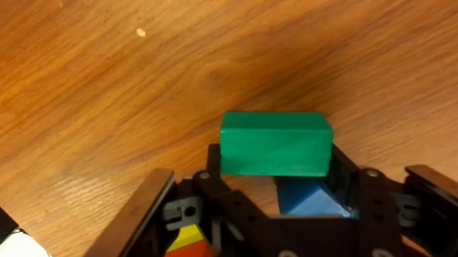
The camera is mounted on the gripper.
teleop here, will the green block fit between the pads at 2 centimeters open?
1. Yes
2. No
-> 2
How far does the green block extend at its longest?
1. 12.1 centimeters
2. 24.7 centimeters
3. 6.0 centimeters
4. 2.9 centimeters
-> 3
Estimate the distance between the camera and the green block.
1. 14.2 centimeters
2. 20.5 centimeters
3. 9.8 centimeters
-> 1
